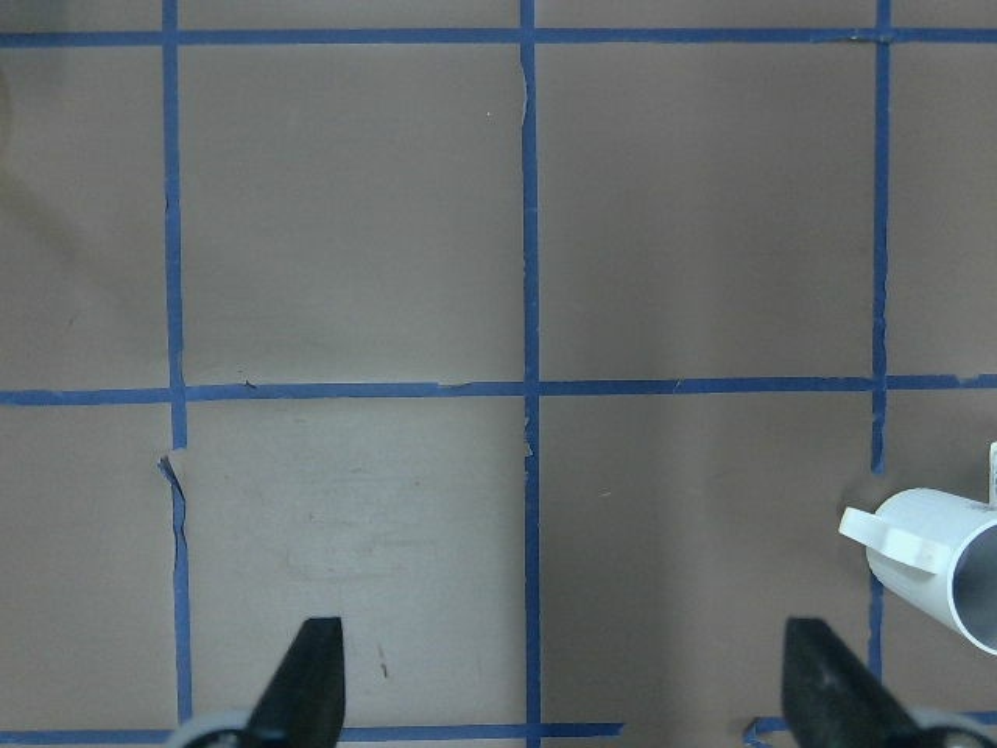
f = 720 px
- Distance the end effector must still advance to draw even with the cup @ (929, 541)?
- About 0.249 meters.
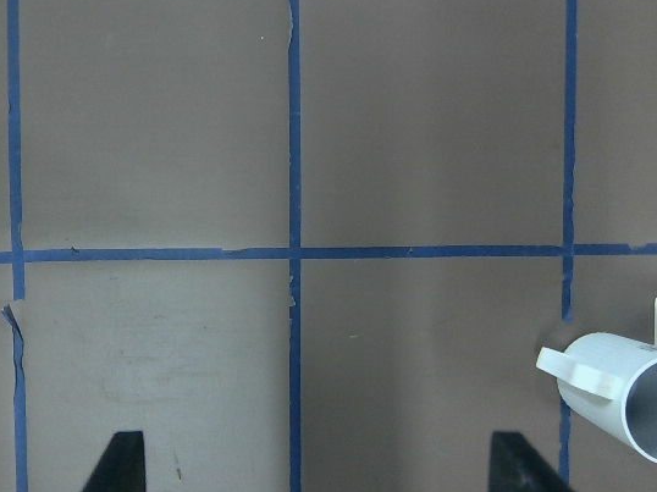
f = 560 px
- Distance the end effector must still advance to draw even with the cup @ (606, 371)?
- About 0.257 meters.
